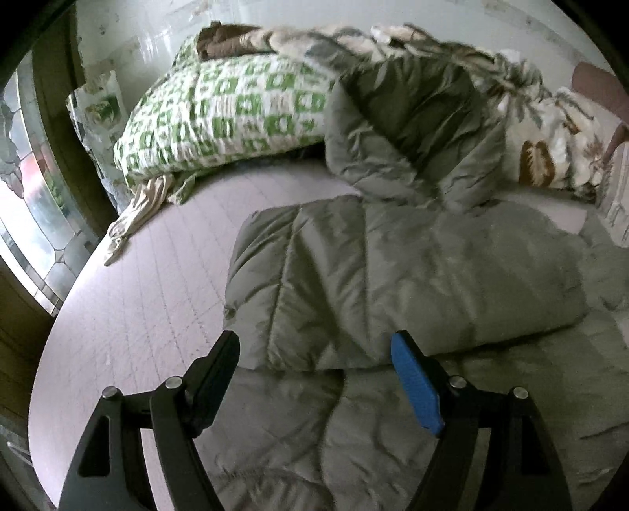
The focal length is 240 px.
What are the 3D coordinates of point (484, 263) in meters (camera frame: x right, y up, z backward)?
(0.156, 0.005, -0.180)

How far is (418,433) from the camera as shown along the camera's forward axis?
0.386ft

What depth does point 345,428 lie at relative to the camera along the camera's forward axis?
12.8cm

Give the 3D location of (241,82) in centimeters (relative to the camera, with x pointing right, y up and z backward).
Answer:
(-11.3, 29.6, -28.6)

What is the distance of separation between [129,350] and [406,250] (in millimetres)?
314

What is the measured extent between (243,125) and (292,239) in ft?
0.794

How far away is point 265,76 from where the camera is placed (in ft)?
0.916

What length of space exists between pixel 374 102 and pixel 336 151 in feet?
0.322

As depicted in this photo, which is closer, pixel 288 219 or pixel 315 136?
pixel 288 219

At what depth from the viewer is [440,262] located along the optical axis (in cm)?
18.5

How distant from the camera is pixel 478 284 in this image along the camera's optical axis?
0.543 feet

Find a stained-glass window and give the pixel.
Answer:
(24, 204)

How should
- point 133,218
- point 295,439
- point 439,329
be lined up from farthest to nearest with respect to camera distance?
point 133,218 → point 439,329 → point 295,439

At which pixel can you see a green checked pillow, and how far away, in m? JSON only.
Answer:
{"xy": [220, 110], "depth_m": 0.305}

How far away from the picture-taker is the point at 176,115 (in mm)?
318

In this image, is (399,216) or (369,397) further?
(399,216)

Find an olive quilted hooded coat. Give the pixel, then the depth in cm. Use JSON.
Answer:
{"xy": [393, 275], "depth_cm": 18.3}

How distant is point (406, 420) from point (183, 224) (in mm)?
404

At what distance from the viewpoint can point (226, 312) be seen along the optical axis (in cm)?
18.2

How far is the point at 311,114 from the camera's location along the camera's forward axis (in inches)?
11.88
